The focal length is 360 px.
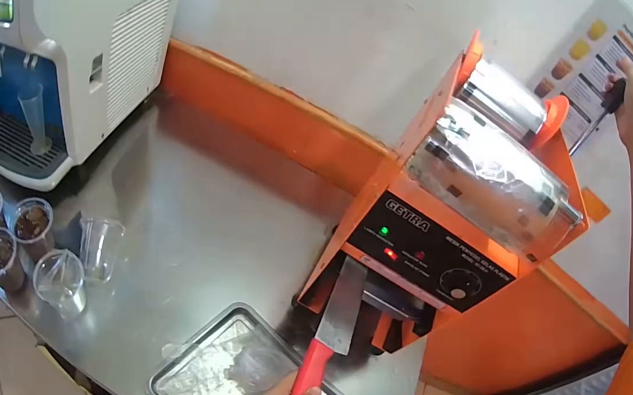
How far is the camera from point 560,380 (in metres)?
1.09

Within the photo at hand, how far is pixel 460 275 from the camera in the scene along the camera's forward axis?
1.373 feet

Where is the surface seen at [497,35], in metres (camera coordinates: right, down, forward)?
(0.324, -0.309, 0.552)

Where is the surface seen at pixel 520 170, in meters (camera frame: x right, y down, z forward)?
(0.192, -0.029, 0.300)

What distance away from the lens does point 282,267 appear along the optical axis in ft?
3.13

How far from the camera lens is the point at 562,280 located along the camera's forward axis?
771mm

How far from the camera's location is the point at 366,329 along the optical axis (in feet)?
2.24

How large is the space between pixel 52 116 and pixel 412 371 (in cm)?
84.5

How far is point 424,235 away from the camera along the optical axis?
409 millimetres

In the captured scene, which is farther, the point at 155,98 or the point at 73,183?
the point at 155,98

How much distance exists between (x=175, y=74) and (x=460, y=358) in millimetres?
1580

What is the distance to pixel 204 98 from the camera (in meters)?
0.85

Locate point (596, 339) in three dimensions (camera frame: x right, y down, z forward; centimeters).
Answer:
(105.9, 51.7, 96.9)

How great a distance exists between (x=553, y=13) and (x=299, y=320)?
0.75 meters

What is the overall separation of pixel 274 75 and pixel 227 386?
64.0 centimetres

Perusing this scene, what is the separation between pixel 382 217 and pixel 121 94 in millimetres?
592

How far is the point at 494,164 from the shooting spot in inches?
11.77

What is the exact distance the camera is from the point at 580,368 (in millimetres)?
1022

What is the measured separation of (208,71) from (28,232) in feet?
1.79
